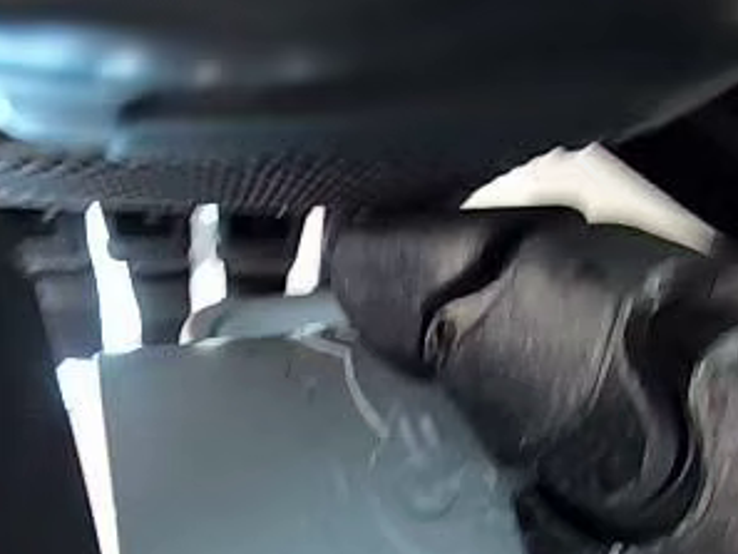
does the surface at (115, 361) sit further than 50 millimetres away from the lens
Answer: yes
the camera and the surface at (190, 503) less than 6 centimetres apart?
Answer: no
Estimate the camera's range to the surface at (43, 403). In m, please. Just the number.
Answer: 0.057
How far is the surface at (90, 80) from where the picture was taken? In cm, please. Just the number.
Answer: 5.2
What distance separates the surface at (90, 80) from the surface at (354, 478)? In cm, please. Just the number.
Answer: 5.0
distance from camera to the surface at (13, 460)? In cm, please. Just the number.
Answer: 5.3
